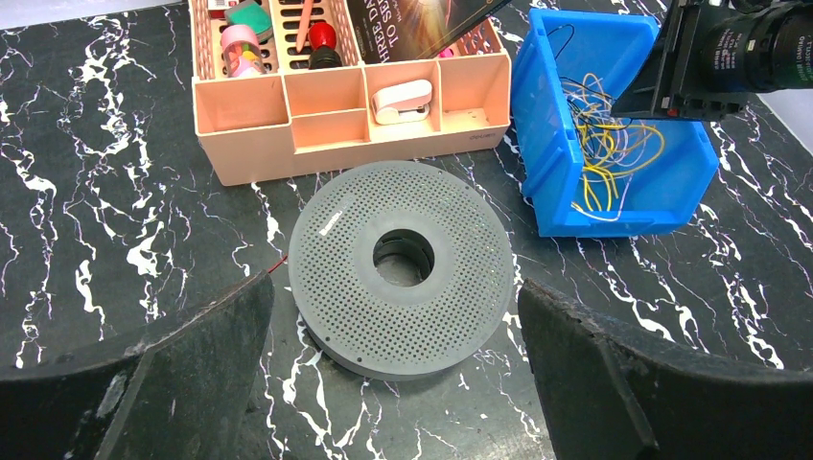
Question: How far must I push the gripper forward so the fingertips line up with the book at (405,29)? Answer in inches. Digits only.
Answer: 14.8

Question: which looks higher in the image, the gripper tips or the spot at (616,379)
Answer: the gripper tips

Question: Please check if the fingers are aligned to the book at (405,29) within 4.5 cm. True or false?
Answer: false

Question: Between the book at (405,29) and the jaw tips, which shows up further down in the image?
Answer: the jaw tips

